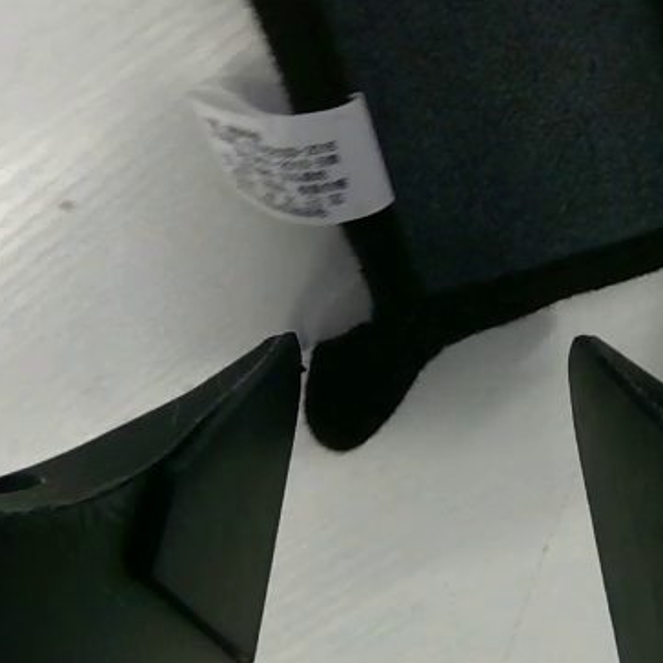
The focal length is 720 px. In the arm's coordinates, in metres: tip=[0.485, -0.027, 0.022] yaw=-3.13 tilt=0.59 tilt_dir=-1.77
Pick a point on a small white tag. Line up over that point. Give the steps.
Small white tag: pixel (303, 166)
Going straight down, the gripper lands at: (432, 347)
Offset right in the image ≈ -0.025 m
Offset up in the image ≈ 0.040 m
Image right, in the arm's axes = (cos(yaw), sin(yaw)) = (cos(-3.13), sin(-3.13)) = (-1.000, -0.012)
Image up, in the arm's axes = (-sin(yaw), cos(yaw)) = (0.012, -1.000)
Move = offset right · image right + offset up · image up = -0.025 · (-1.000, -0.012) + 0.040 · (0.012, -1.000) = (0.025, -0.040) m
New position = tip + move = (0.485, -0.027) + (0.025, -0.040) = (0.510, -0.067) m
Distance to move = √(0.025² + (-0.040)²) = 0.047 m
Lined up to begin with (within 0.02 m)? 0.047 ≥ 0.02, so no
